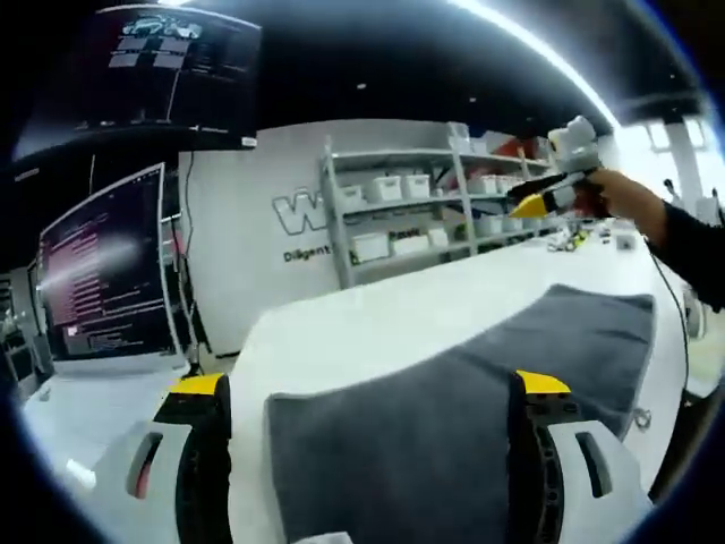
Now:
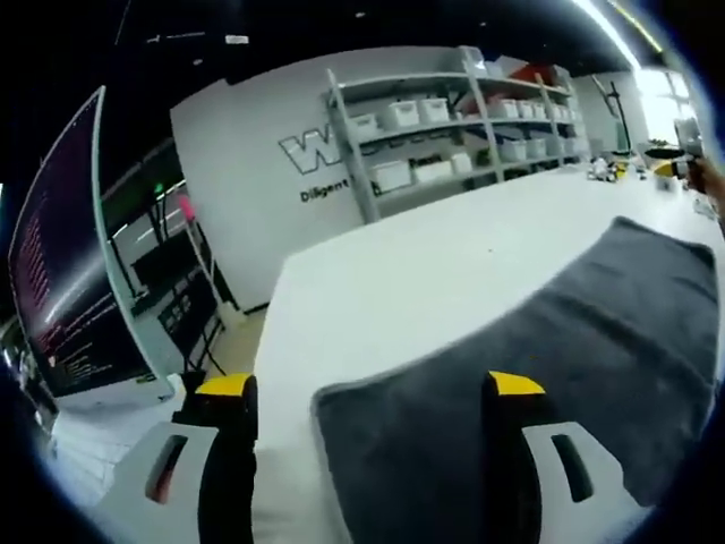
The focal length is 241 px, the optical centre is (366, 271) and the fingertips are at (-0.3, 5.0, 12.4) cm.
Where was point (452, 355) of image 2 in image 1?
[375, 387]
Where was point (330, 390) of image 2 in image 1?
[279, 397]
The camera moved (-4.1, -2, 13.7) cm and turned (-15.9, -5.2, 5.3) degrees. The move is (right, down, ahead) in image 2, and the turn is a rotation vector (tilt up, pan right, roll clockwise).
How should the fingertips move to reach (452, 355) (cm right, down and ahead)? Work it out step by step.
Same point in image 1: (375, 387)
Lens distortion: too large to triangulate
Depth ≈ 24.8 cm
Right of the camera ≈ 9.7 cm
Down from the camera ≈ 9.5 cm
Offset = (right, down, depth) - fingertips = (9.7, 9.5, 24.8) - (-0.3, 5.0, 12.4) = (10.0, 4.5, 12.4) cm
Between the fingers? no
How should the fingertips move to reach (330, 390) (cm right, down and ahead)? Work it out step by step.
Same point in image 1: (279, 397)
Lens distortion: too large to triangulate
Depth ≈ 25.1 cm
Right of the camera ≈ -4.2 cm
Down from the camera ≈ 13.8 cm
Offset = (right, down, depth) - fingertips = (-4.2, 13.8, 25.1) - (-0.3, 5.0, 12.4) = (-3.9, 8.8, 12.7) cm
Between the fingers? no
